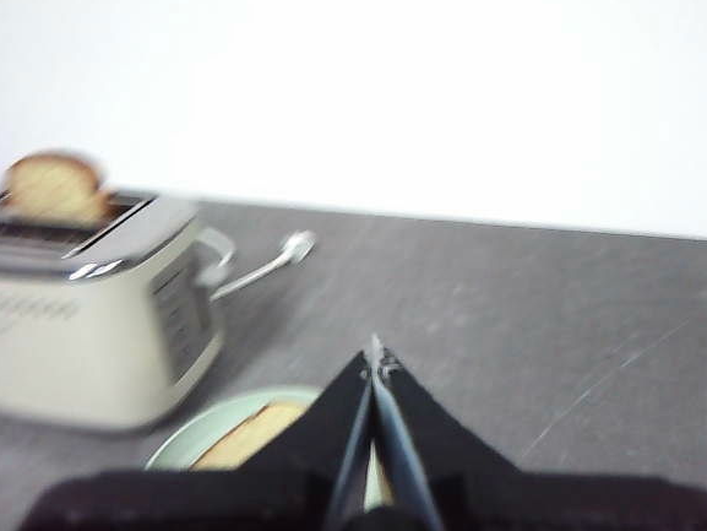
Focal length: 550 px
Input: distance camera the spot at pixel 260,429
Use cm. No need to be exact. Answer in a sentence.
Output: The spot at pixel 260,429 has a depth from the camera of 51 cm.
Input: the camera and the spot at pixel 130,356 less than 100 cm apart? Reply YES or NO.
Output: YES
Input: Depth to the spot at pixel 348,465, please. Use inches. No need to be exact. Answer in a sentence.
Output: From the viewpoint of this photo, the spot at pixel 348,465 is 4 in away.
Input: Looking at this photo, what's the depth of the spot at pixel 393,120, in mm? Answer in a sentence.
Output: The distance from the camera to the spot at pixel 393,120 is 788 mm.
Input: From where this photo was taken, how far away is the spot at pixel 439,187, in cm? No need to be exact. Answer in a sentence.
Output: The spot at pixel 439,187 has a depth from the camera of 82 cm.
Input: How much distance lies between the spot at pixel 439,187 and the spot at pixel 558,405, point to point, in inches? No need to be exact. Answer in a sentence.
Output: Between the spot at pixel 439,187 and the spot at pixel 558,405, the distance is 16 in.
